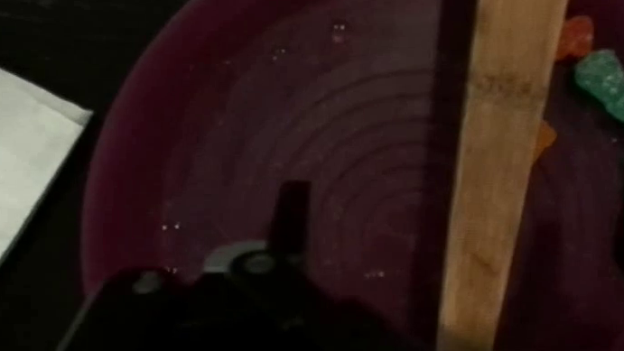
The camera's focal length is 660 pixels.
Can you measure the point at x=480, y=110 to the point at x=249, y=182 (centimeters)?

7.2 cm

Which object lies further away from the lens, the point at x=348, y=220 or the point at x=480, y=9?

The point at x=348, y=220

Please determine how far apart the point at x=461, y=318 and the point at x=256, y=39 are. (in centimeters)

9.5 cm

